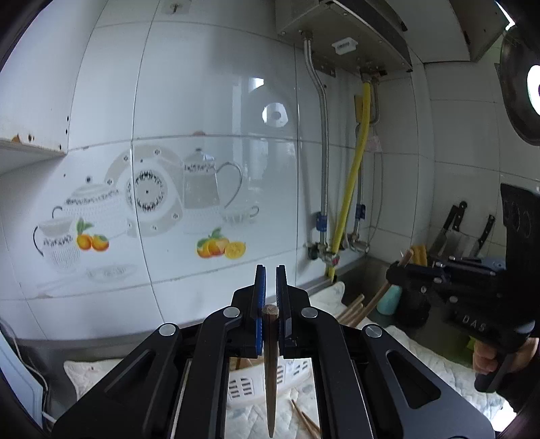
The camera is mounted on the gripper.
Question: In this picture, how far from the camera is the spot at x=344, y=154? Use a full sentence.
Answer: Seen from the camera, the spot at x=344, y=154 lies at a depth of 52.0 centimetres.

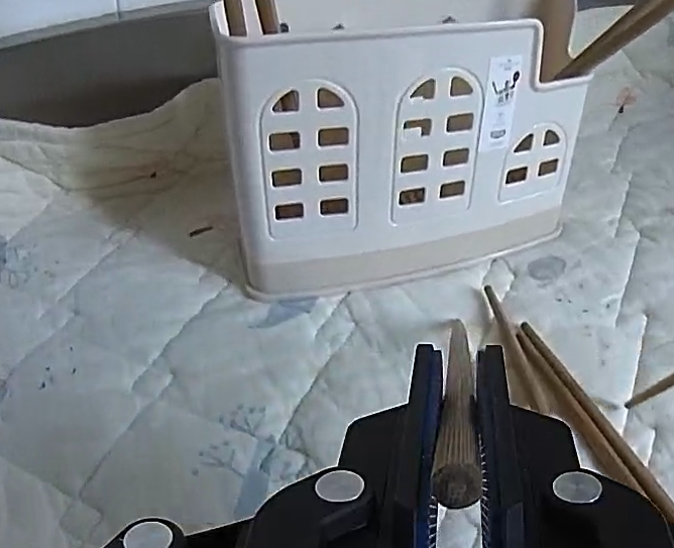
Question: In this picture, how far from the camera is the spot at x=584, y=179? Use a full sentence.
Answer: Seen from the camera, the spot at x=584, y=179 lies at a depth of 40.8 centimetres.

